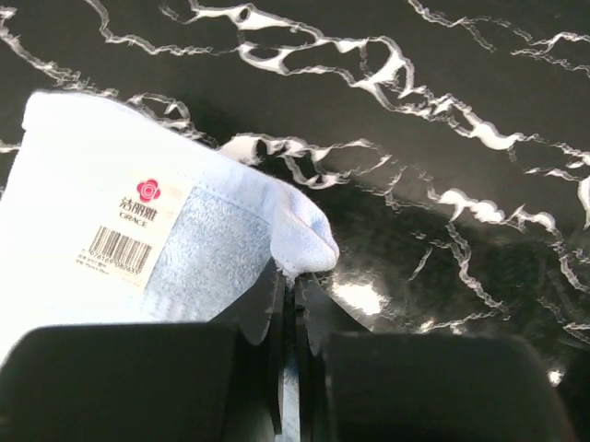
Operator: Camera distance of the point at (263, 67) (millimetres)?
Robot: 158
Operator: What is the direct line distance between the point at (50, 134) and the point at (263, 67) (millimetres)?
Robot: 93
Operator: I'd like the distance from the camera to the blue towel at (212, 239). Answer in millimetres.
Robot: 150
